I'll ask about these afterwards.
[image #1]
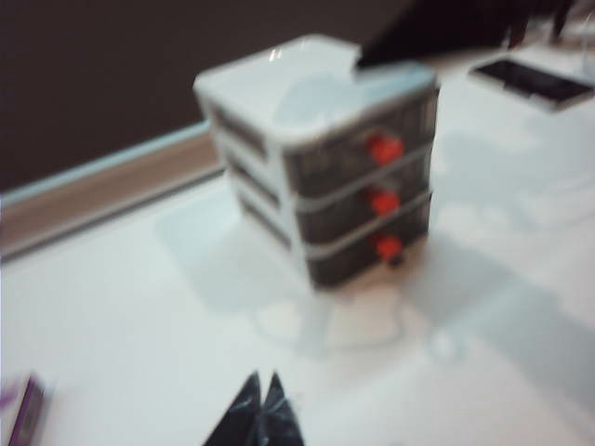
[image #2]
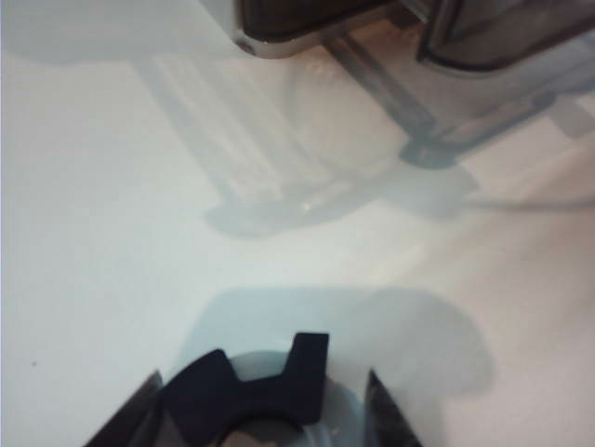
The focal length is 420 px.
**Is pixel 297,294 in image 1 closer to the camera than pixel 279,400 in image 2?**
no

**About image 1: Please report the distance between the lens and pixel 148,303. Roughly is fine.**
40cm

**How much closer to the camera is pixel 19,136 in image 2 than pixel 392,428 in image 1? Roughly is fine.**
12cm

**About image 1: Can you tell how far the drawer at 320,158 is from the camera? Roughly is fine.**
27cm

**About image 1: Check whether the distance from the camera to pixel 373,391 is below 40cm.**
yes

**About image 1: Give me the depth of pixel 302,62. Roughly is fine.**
37cm

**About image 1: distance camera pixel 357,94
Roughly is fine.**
30cm

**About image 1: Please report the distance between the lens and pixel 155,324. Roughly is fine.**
37cm

